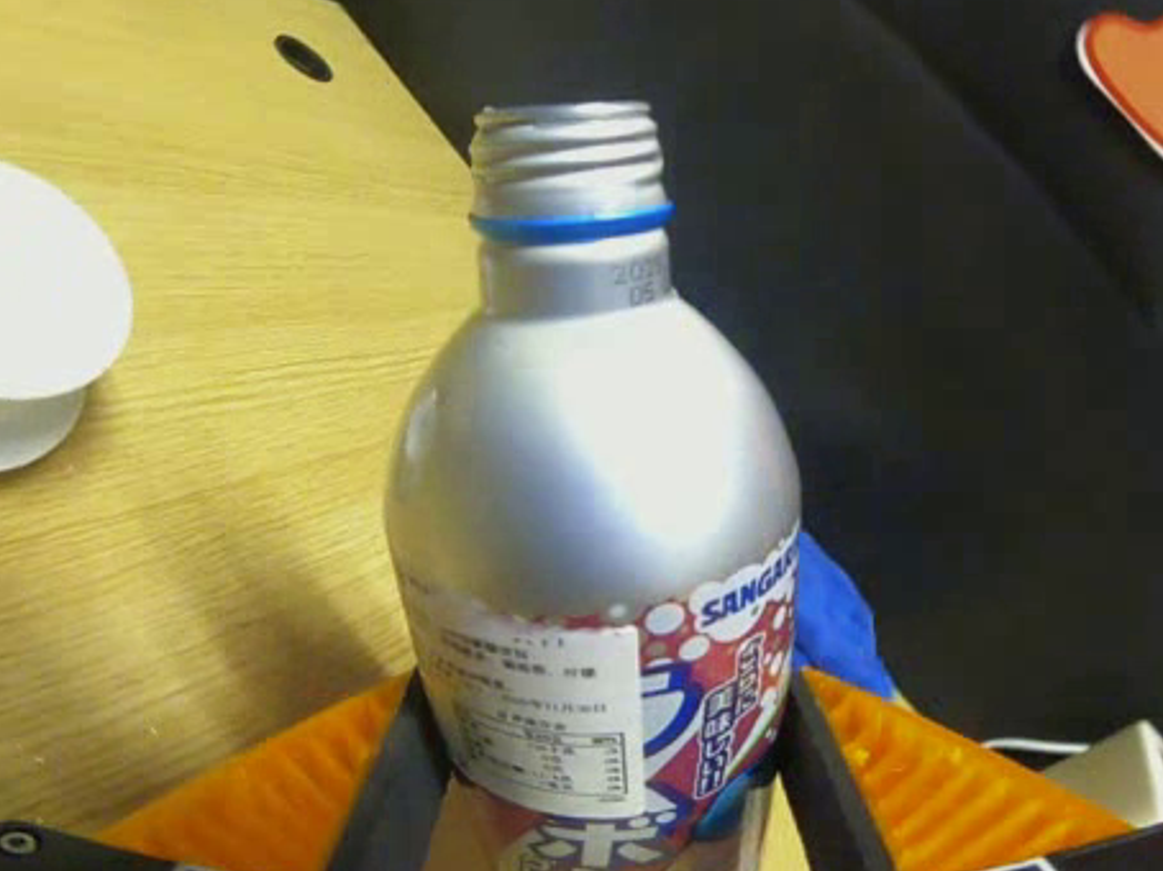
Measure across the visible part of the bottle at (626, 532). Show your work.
True size ≈ 5.6 cm
Edges: (388, 532), (803, 532)
Apparent size = 803 − 388 = 415 px
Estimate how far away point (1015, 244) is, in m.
0.435
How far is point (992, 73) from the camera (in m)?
0.414
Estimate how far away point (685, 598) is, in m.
0.095
